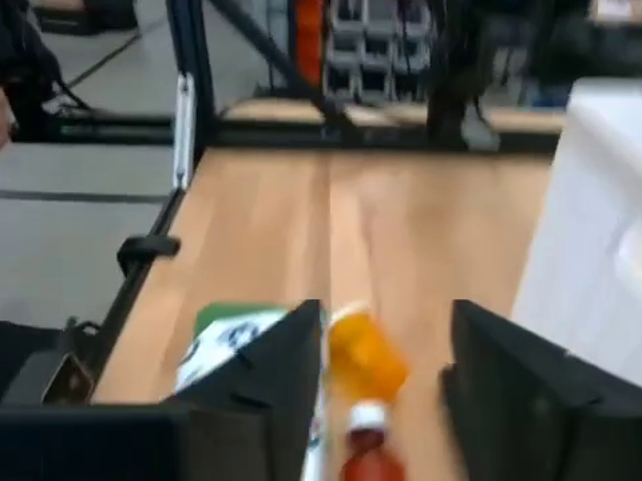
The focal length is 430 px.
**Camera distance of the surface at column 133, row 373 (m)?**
about 0.354 m

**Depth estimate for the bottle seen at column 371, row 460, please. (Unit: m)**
about 0.272 m

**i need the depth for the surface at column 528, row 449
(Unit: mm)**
about 67 mm

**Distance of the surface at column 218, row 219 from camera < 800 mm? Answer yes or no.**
yes

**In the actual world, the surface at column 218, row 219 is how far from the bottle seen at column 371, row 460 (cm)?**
about 33.0 cm

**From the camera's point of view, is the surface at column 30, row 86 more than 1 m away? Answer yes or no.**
no

